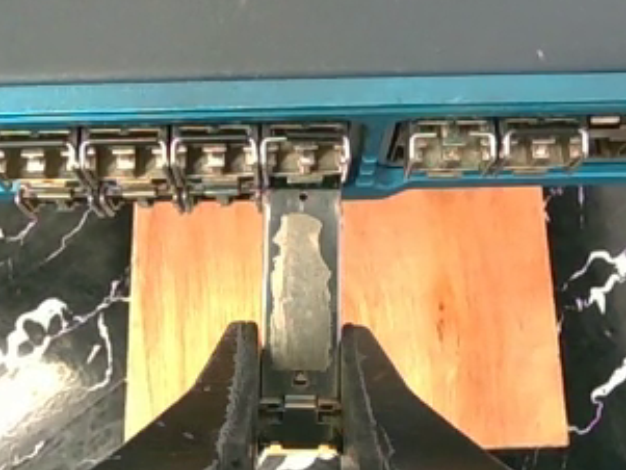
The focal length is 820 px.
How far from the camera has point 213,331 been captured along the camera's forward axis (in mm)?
426

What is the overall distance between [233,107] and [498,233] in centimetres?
33.1

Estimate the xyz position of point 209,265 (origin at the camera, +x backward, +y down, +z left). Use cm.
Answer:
(-43.6, 1.6, 5.6)

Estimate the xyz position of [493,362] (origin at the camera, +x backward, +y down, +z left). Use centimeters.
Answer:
(-41.5, 6.5, -9.2)

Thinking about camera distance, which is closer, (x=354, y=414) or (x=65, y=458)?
(x=354, y=414)

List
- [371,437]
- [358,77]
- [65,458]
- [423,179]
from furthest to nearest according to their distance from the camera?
[65,458] > [423,179] > [358,77] > [371,437]

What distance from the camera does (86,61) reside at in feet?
0.404

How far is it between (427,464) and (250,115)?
0.204ft

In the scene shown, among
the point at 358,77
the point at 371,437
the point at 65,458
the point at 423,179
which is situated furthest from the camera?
the point at 65,458

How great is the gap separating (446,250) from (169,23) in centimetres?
32.3

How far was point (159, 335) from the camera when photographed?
0.427 metres

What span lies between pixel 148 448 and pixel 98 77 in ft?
0.195

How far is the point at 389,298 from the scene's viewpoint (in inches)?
16.80

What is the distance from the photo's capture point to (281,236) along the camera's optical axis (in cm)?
13.6

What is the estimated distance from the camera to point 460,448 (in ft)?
0.291

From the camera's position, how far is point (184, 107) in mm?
122

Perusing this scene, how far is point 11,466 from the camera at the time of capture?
16.67 inches

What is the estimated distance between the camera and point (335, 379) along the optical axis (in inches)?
5.32

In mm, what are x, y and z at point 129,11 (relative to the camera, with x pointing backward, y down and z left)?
(-126, -35, 28)

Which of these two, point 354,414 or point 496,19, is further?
point 496,19

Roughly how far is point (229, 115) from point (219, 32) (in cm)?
1.3

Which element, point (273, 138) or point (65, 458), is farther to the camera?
point (65, 458)

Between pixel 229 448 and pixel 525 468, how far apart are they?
0.355 metres
